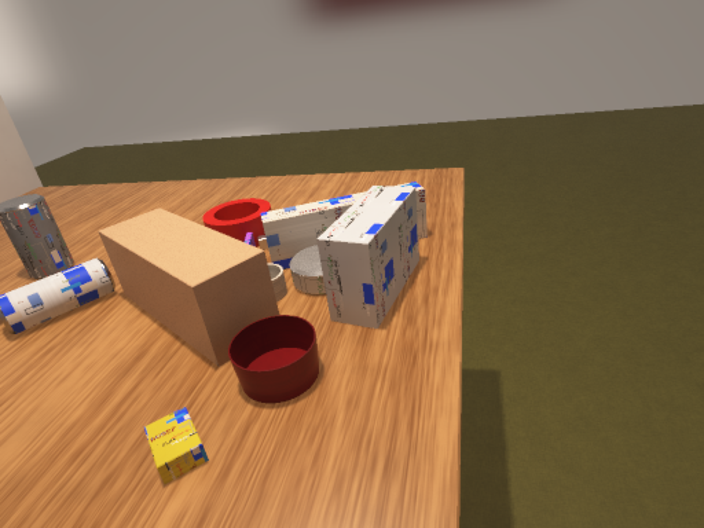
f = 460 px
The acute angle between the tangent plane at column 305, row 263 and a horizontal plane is 1 degree.
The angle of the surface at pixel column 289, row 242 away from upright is 0 degrees.
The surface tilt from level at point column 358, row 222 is 0 degrees.
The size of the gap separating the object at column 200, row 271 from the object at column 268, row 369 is 2.0 cm.
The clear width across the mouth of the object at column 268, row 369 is 8.3 cm.
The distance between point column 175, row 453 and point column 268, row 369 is 12.7 cm.
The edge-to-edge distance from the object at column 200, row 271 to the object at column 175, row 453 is 7.4 cm.
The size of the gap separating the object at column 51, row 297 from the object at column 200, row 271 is 1.1 cm.
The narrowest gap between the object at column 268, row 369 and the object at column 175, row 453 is 5.2 cm.
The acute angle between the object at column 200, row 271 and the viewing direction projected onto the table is 43 degrees.
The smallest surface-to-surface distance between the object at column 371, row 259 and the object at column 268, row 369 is 5.3 cm.
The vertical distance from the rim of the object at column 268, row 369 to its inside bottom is 4.1 cm.
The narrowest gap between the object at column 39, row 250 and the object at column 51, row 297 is 10.2 cm.
